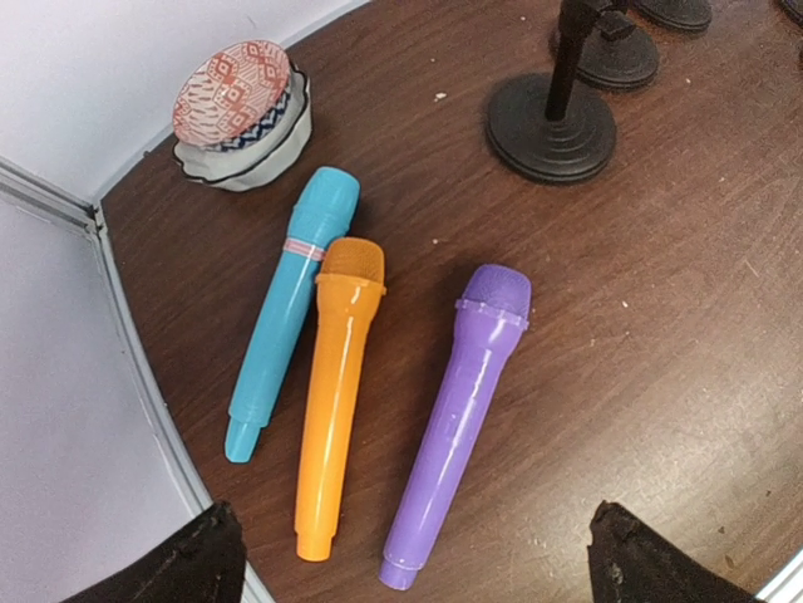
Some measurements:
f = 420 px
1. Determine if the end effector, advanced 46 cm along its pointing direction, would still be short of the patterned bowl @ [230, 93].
Nope
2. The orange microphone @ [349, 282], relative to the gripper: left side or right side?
Left
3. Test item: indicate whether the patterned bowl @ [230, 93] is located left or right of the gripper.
Left
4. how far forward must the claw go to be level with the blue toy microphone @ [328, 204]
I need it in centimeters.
Around 24.0 cm
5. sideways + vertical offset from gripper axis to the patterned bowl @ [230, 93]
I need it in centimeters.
Left: 18.0 cm, then up: 13.9 cm
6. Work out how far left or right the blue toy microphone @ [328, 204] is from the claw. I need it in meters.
Left: 0.065 m
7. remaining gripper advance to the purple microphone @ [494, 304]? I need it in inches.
Around 6.9 in
